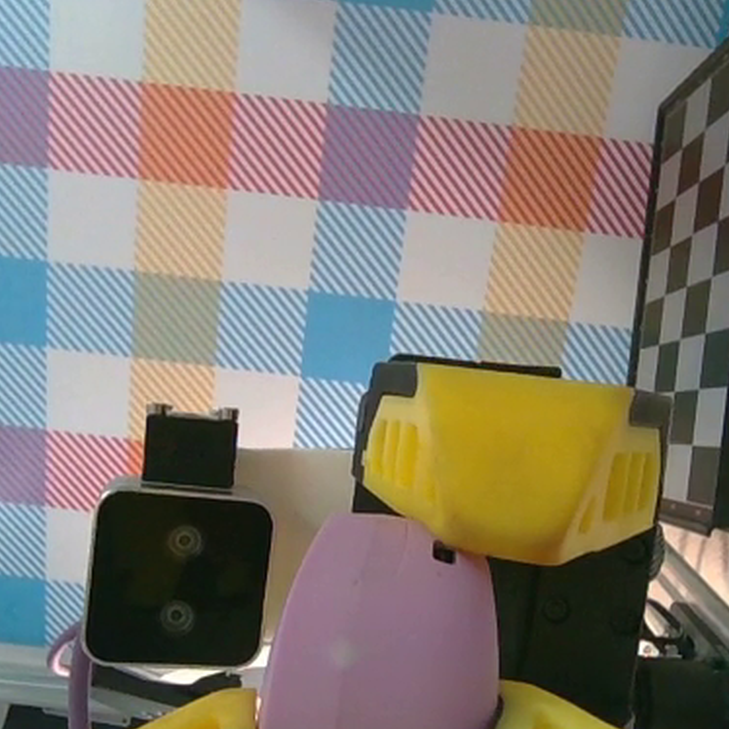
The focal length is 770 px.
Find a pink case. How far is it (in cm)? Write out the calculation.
Pixel: (379, 696)
Edge pixels: (261, 695), (492, 721)
Size in pixels = sqrt((492 - 261)^2 + (721 - 695)^2) = 232 px
Physical size ≈ 2.4 cm
Distance from the camera = focal length * physical size / size in pixels = 770 * 2.4 / 232 = 8.0 cm
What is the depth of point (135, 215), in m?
0.747
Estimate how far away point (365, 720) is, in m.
0.078
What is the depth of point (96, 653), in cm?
17.4
